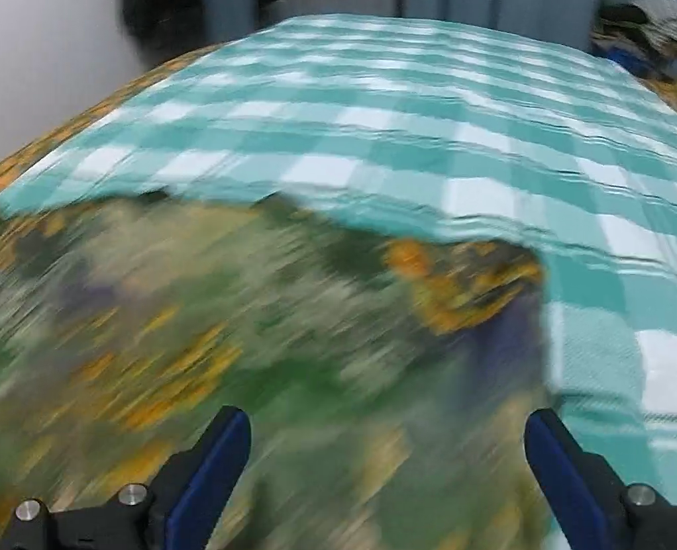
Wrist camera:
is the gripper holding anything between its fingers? no, it doesn't look like it
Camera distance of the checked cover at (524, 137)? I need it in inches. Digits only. 19.5
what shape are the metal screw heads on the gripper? the screw heads are round.
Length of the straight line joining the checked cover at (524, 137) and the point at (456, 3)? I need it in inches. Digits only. 74.1
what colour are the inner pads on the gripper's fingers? the inner pads are dark blue.
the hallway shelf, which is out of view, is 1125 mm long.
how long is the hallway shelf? 1125 mm
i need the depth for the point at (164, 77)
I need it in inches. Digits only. 31.7
